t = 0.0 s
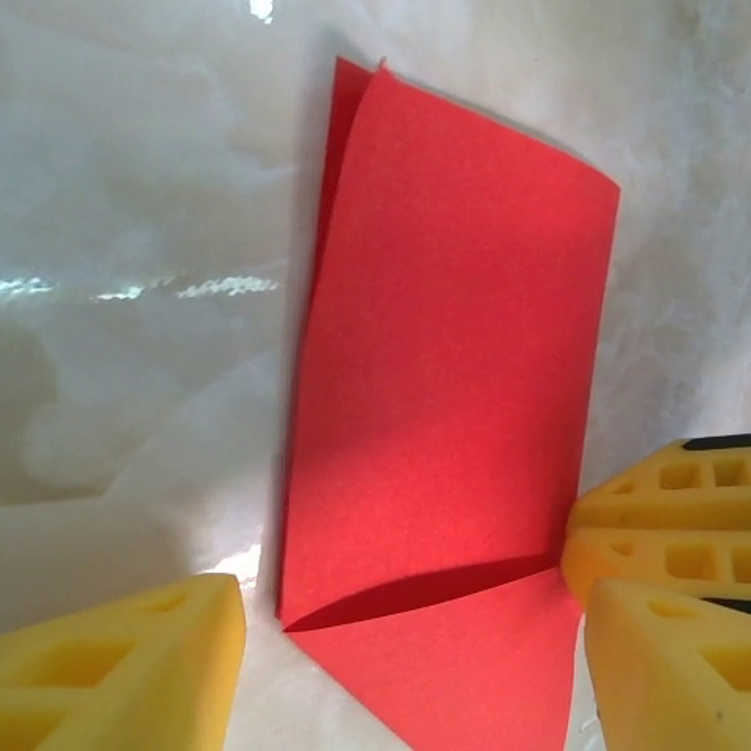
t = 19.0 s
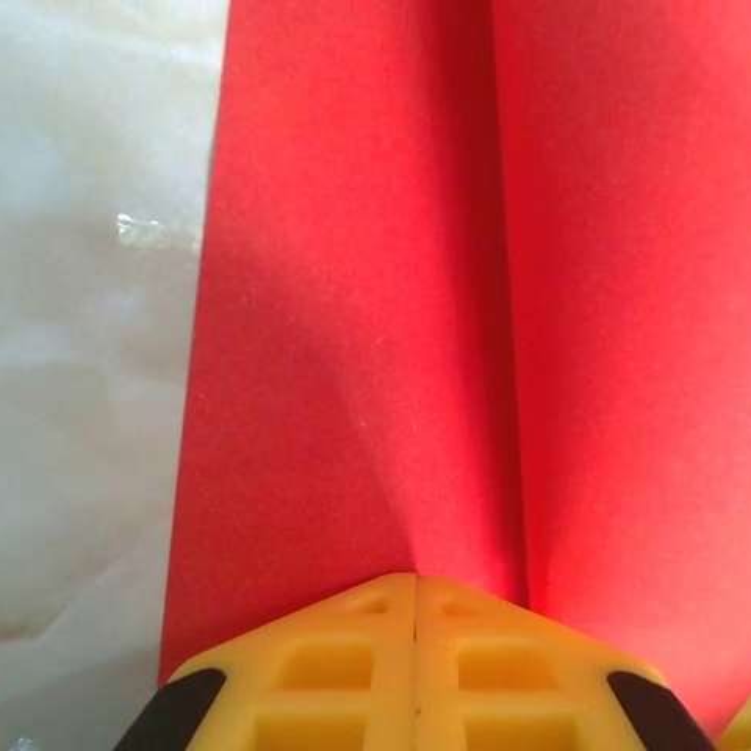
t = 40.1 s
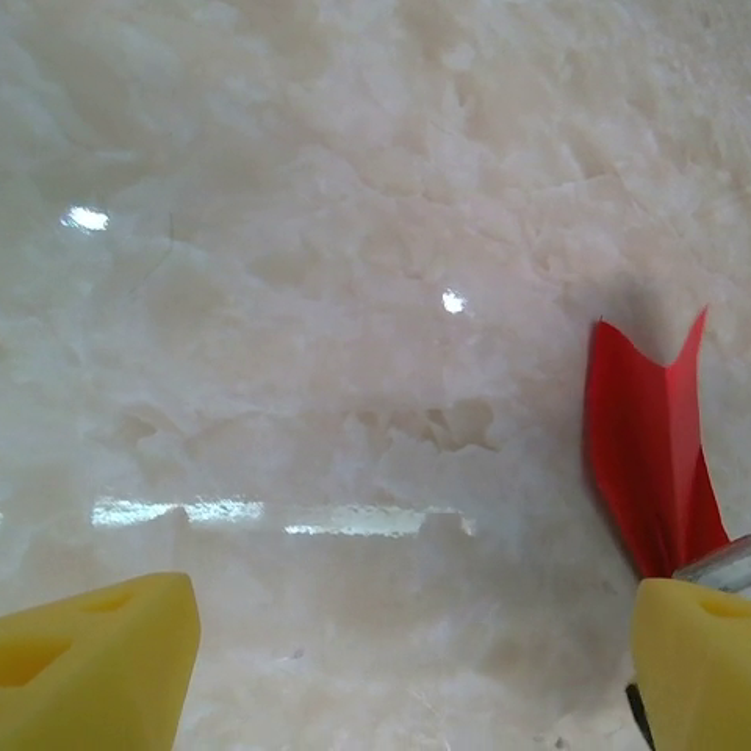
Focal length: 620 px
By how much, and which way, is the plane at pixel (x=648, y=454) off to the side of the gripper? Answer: Right: 0.13 m.
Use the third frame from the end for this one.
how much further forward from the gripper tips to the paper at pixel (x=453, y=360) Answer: 0.05 m.
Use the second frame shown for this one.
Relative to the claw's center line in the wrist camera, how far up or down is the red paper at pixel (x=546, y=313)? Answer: Up: 0.04 m.
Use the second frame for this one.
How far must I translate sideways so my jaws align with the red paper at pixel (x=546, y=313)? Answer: Right: 0.02 m.
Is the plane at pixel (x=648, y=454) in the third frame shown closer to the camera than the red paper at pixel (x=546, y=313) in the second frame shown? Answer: No.
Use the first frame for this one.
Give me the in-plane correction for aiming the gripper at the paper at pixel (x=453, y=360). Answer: Right: 0.01 m, up: 0.02 m.
